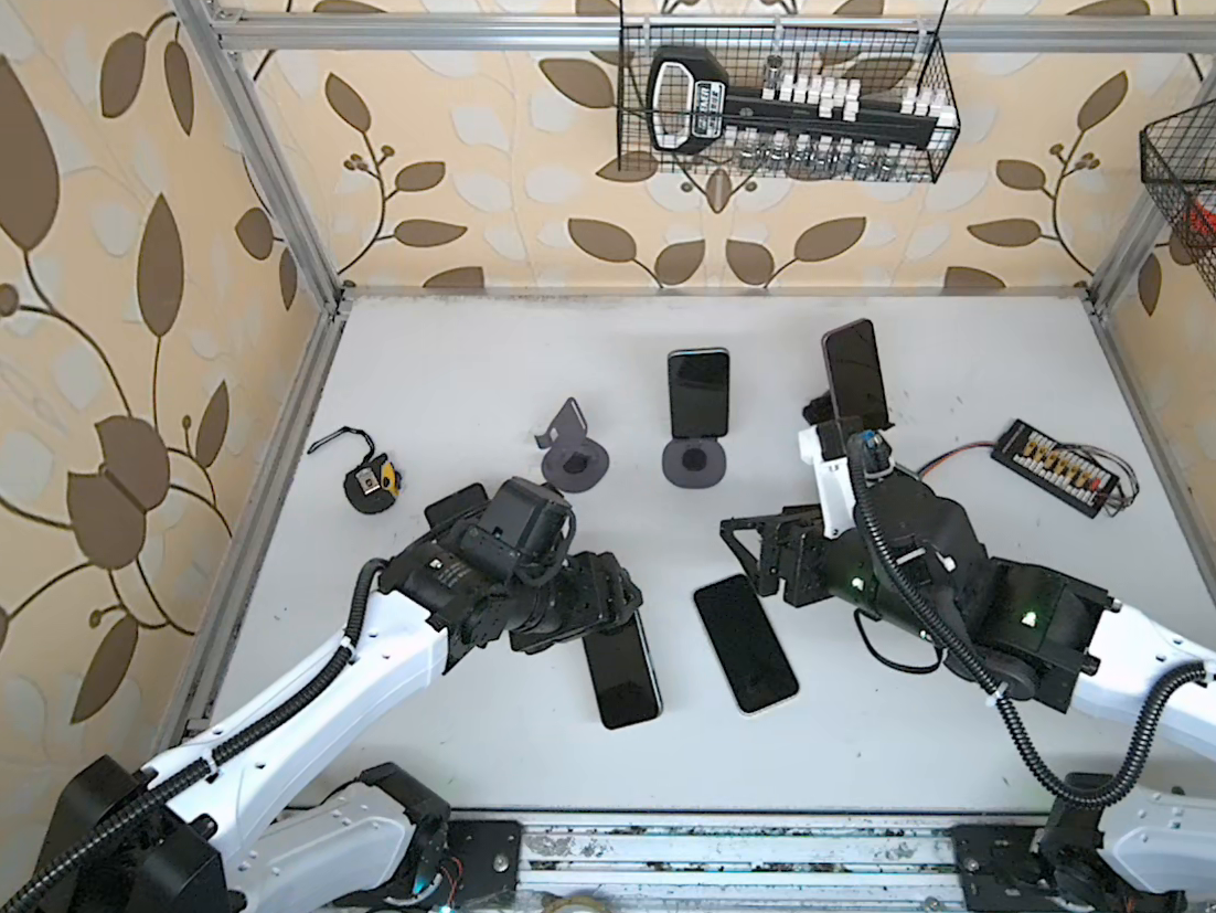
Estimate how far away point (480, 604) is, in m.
0.579
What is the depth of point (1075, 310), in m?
1.217
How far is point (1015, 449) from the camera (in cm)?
102.8
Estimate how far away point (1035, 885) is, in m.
0.734
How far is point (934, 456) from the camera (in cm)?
104.2
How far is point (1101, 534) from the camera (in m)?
0.975
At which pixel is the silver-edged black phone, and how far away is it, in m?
(759, 673), 0.856 m
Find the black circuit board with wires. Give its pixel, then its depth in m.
(1052, 464), 1.017 m
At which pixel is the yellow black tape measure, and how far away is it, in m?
(380, 481), 0.989 m
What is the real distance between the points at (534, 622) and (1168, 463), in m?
0.889
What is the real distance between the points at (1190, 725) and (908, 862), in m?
0.394
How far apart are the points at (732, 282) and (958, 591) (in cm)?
78.7
